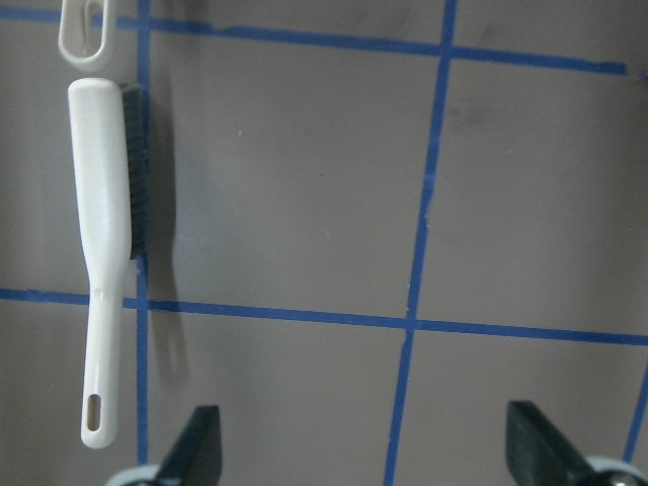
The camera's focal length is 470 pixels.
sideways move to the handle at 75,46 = Left 21.3 centimeters
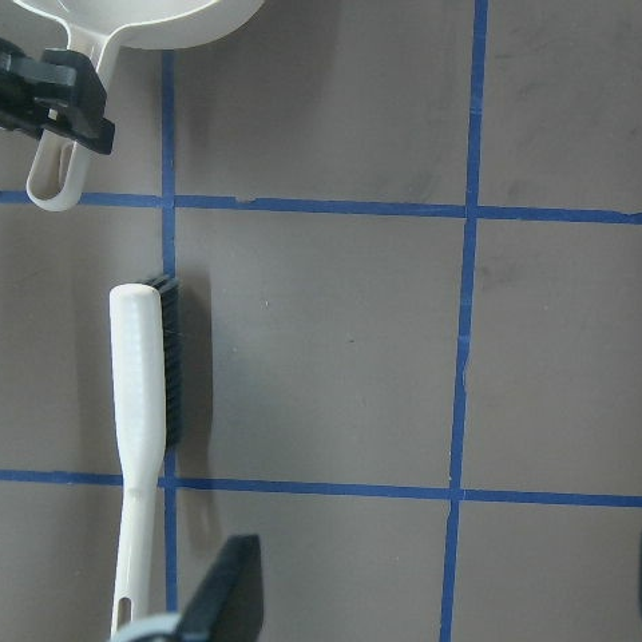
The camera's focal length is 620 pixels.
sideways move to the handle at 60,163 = Left 22.7 centimeters
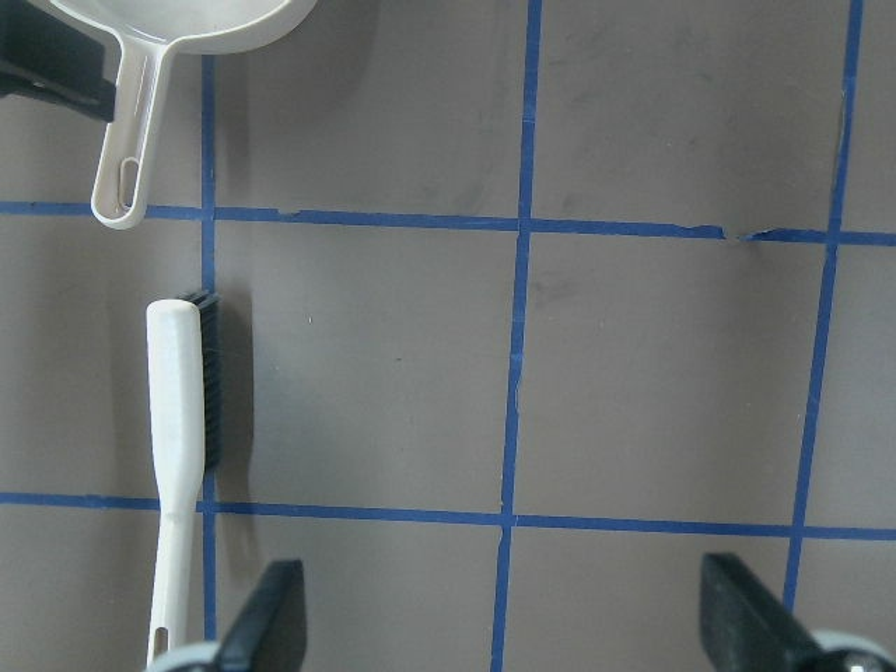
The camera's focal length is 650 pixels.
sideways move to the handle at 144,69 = Left 21.1 centimeters
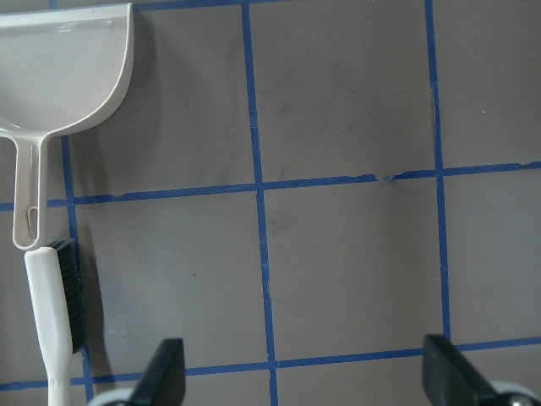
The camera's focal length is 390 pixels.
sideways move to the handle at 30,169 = Left 29.1 centimeters
